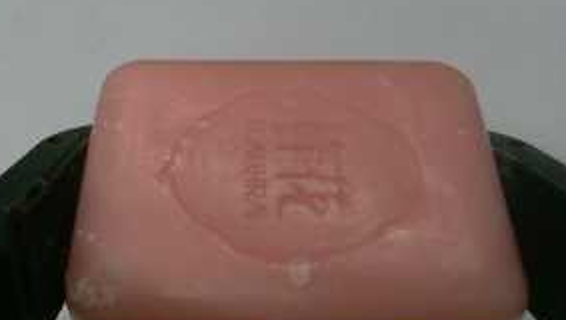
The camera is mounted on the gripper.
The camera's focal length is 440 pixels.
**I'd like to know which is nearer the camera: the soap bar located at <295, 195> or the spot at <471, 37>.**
The soap bar located at <295, 195>.

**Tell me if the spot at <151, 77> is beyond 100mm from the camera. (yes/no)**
No.

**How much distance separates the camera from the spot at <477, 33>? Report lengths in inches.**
About 8.1in.

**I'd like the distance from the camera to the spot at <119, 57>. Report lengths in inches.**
About 8.5in.

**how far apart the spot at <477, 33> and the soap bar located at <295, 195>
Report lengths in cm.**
About 17.0cm.

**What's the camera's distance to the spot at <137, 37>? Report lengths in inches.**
About 8.6in.

